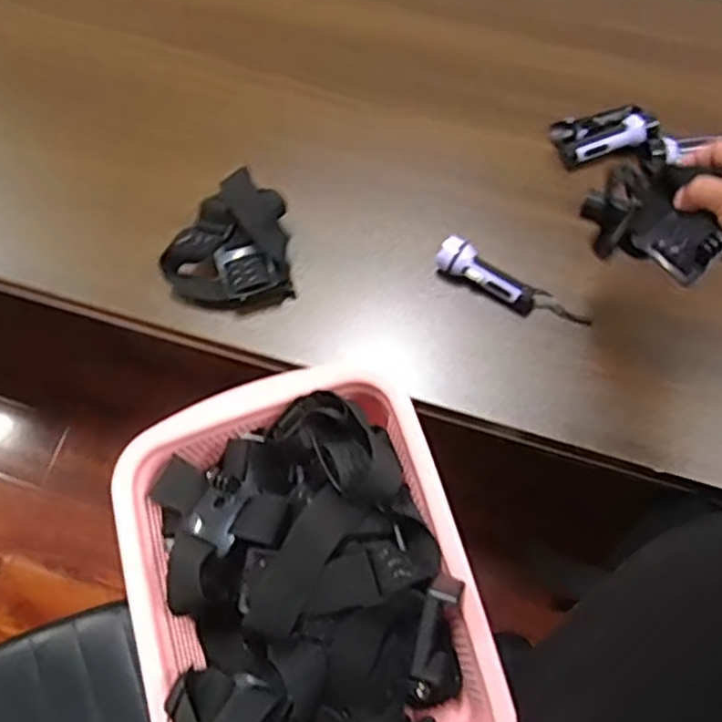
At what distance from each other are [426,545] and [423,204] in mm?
362

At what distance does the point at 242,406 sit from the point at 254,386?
20mm

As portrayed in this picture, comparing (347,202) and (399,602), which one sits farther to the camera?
(347,202)

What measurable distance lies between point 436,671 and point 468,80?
0.641m

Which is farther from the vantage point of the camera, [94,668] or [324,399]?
[94,668]

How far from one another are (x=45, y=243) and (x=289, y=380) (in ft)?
1.197

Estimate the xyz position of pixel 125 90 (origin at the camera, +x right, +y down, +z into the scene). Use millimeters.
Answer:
(-267, -305, 815)

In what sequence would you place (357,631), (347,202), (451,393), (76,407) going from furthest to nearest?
(76,407), (347,202), (451,393), (357,631)

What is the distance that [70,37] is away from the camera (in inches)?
33.26

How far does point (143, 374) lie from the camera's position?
1.365m

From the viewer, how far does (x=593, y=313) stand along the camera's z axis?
2.262 ft

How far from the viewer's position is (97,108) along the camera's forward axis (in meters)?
0.814

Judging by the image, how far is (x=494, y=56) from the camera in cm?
81.3

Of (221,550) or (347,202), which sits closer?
(221,550)

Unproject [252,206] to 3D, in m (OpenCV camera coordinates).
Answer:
(-0.108, -0.152, 0.702)

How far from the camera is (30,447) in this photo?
1.375 metres

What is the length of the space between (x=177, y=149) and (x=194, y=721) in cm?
58.5

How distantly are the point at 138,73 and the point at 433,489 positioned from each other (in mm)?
599

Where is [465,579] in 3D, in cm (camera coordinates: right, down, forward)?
(7.8, 16.4, 50.5)

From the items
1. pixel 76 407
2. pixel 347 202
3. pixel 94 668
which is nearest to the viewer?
pixel 347 202

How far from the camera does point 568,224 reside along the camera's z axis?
73.1 cm

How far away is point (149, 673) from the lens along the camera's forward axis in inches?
20.54

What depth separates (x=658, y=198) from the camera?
56.7 cm
